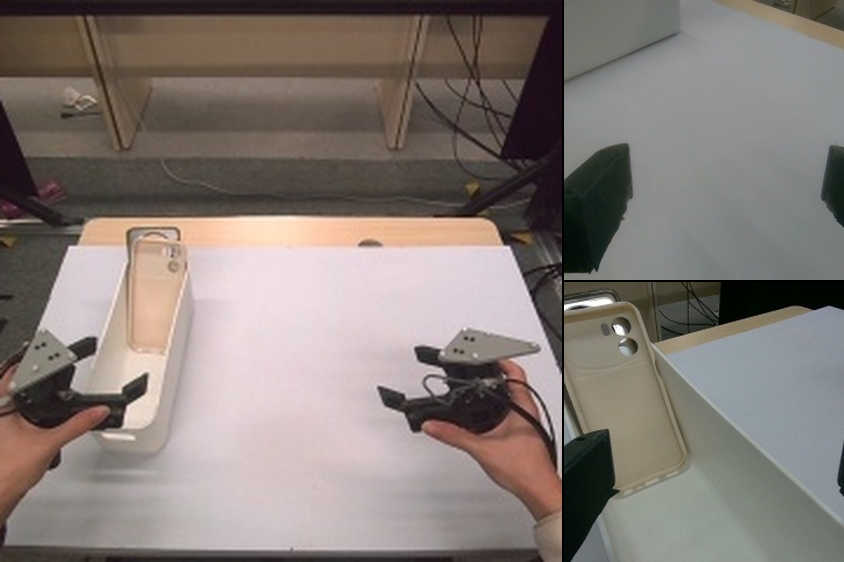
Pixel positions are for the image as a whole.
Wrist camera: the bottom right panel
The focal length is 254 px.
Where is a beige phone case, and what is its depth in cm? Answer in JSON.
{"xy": [618, 393], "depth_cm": 24.0}
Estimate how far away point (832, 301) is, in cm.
116.2
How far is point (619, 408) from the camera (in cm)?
23.9
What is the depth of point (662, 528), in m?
0.209
